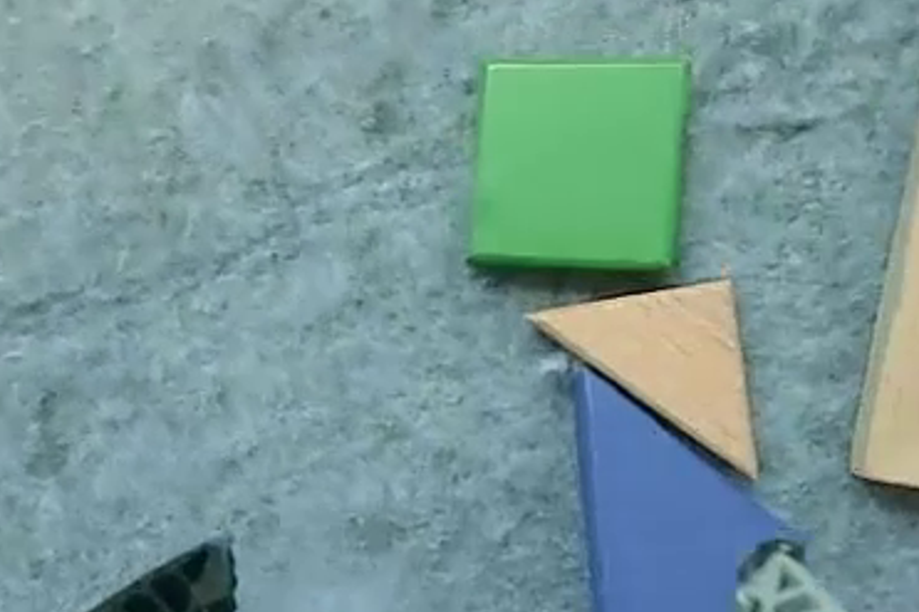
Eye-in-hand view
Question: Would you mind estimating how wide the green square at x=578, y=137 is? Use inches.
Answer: Approx. 1.3 inches

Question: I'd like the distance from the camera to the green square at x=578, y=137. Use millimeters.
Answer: Approx. 190 millimeters

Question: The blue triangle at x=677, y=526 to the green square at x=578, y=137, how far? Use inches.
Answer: Approx. 2.7 inches

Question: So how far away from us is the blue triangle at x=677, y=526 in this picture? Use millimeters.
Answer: Approx. 188 millimeters

